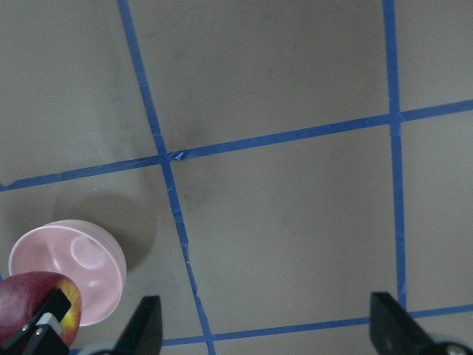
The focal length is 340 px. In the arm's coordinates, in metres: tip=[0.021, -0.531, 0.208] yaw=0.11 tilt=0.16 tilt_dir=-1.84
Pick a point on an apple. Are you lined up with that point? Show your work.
Apple: pixel (25, 291)
Spot straight below the gripper: (262, 183)
Offset right in the image ≈ -0.204 m
Offset up in the image ≈ -0.067 m
Image right, in the arm's axes = (cos(yaw), sin(yaw)) = (cos(0.11), sin(0.11)) = (0.994, 0.110)
Image up, in the arm's axes = (-sin(yaw), cos(yaw)) = (-0.110, 0.994)
Move = offset right · image right + offset up · image up = -0.204 · (0.994, 0.110) + (-0.067) · (-0.110, 0.994) = (-0.195, -0.089) m
New position = tip + move = (0.021, -0.531) + (-0.195, -0.089) = (-0.174, -0.620) m
Distance to move = √((-0.195)² + (-0.089)²) = 0.214 m
Lined up (within 0.02 m)? 0.214 ≥ 0.02, so no
